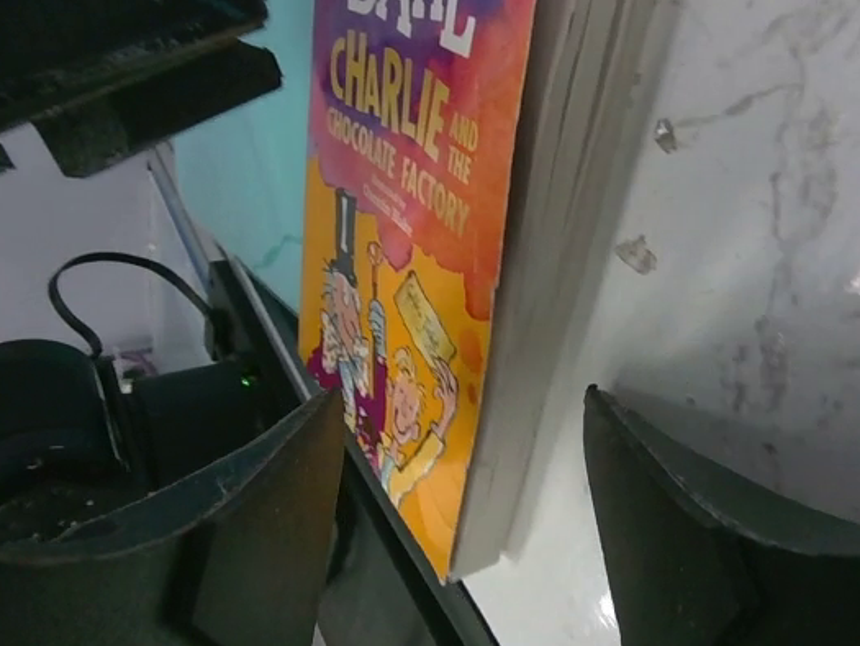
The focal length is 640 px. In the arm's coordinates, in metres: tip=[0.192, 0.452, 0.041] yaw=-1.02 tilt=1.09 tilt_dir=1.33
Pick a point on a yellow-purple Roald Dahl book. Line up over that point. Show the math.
Yellow-purple Roald Dahl book: at (423, 12)
Going straight down, the gripper lands at: (500, 397)
Gap right in the picture ~ -0.020 m
Gap up in the picture ~ 0.091 m
Picture right, in the arm's axes = (cos(yaw), sin(yaw)) = (cos(-1.02), sin(-1.02)) = (0.523, -0.852)
Picture up, in the arm's axes = (-sin(yaw), cos(yaw)) = (0.852, 0.523)
Move = gap right * picture right + gap up * picture up = -0.020 * (0.523, -0.852) + 0.091 * (0.852, 0.523) = (0.067, 0.065) m
Target = tip + move = (0.192, 0.452) + (0.067, 0.065) = (0.259, 0.517) m
Length of the move = sqrt(0.067**2 + 0.065**2) = 0.093 m
Lined up before moving (within 0.02 m)? 0.093 >= 0.02, so no
